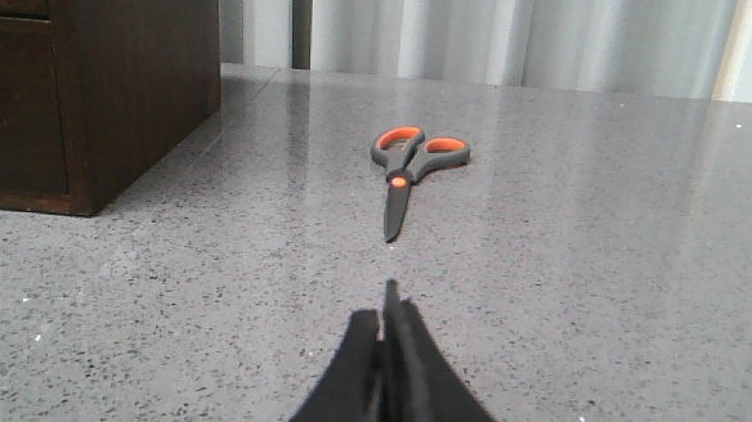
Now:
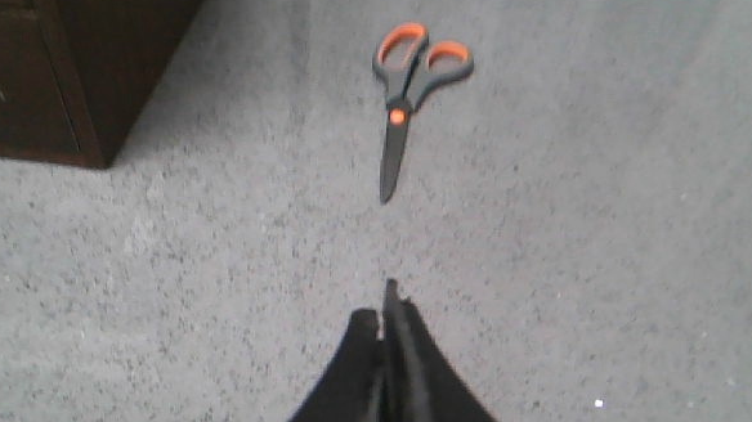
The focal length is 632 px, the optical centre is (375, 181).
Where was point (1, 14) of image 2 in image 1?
[15, 21]
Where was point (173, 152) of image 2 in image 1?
[164, 206]
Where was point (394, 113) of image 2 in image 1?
[395, 180]
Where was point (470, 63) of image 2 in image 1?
[468, 150]
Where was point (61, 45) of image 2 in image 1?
[67, 57]
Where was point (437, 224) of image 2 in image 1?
[448, 258]
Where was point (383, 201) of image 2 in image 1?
[387, 241]
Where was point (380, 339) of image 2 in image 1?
on the gripper
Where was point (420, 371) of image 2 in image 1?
on the gripper
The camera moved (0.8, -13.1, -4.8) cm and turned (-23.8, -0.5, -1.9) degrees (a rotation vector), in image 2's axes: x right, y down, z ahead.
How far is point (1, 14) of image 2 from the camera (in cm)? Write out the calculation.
Match in image 1: (15, 21)
Lens distortion: small
With the camera's turn undone = (15, 21) rotated by (23.8, 0.5, 1.9) degrees = (-49, -327)
Shift in y = -327 - 14 = -341 px
Pixels from centre = -327 - 181 = -508 px
Depth = (focal length · move down - pixels from centre · move ahead) / shift = (632 · (-13.1) - (-508) · (-4.8)) / (-341) = (-8279.2 - 2438.4) / (-341) = -10717.6 / (-341) = 31.4 cm
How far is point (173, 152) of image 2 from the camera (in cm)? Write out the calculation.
Match in image 1: (164, 206)
Lens distortion: small
With the camera's turn undone = (164, 206) rotated by (23.8, 0.5, 1.9) degrees = (158, -76)
Shift in y = -76 - 152 = -228 px
Pixels from centre = -76 - 181 = -257 px
Depth = (focal length · move down - pixels from centre · move ahead) / shift = (632 · (-13.1) - (-257) · (-4.8)) / (-228) = (-8279.2 - 1233.6) / (-228) = -9512.8 / (-228) = 41.7 cm
